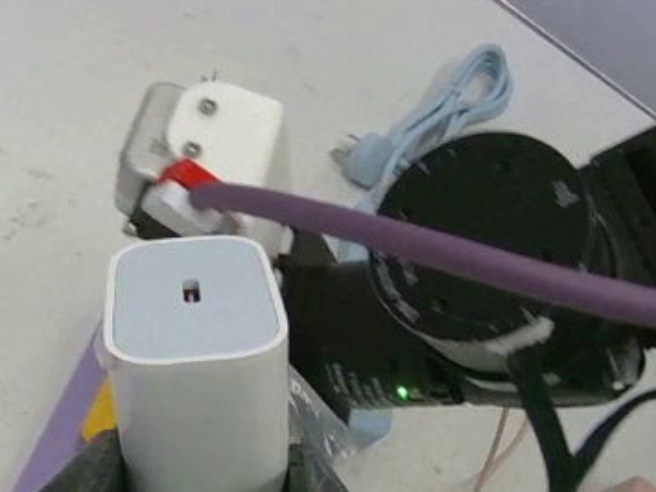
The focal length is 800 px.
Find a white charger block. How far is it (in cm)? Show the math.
Location: (194, 338)
Edges: (114, 405), (285, 401)
Size in pixels = √((285 − 114)² + (405 − 401)²) = 171 px
Actual size ≈ 2.5 cm
Distance = focal length × actual size ÷ size in pixels = 800 × 2.5 ÷ 171 = 11.7 cm
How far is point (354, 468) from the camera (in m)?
0.491
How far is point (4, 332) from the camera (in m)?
0.456
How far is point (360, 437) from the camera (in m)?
0.483
